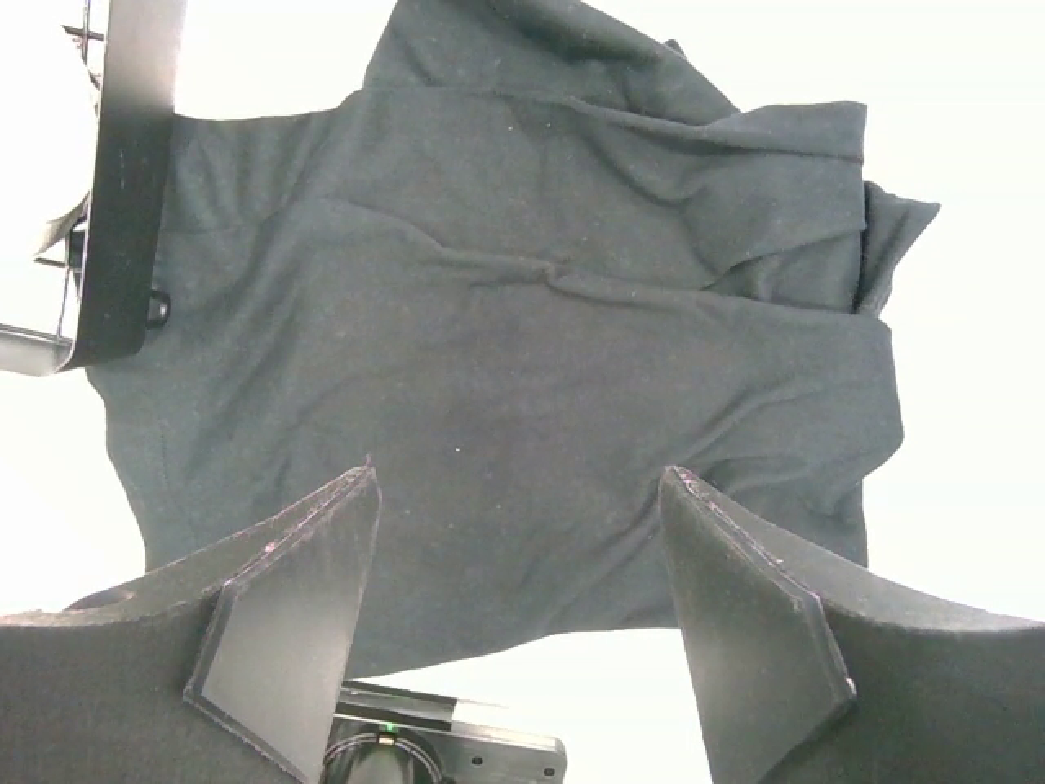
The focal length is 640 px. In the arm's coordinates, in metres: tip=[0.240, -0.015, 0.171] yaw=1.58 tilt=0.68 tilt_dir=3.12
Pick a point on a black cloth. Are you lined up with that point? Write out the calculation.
Black cloth: at (534, 276)
Spot straight below the gripper: (513, 381)
Offset right in the picture ≈ 0.009 m
Offset up in the picture ≈ 0.047 m
Picture right, in the arm's axes = (cos(yaw), sin(yaw)) = (cos(1.58), sin(1.58)) = (-0.009, 1.000)
Picture up, in the arm's axes = (-sin(yaw), cos(yaw)) = (-1.000, -0.009)
Move = offset right × picture right + offset up × picture up = 0.009 × (-0.009, 1.000) + 0.047 × (-1.000, -0.009) = (-0.047, 0.009) m
New position = tip + move = (0.240, -0.015) + (-0.047, 0.009) = (0.193, -0.006) m
Length of the move = √((-0.047)² + 0.009²) = 0.048 m
Lined up (within 0.02 m)? 0.048 ≥ 0.02, so no
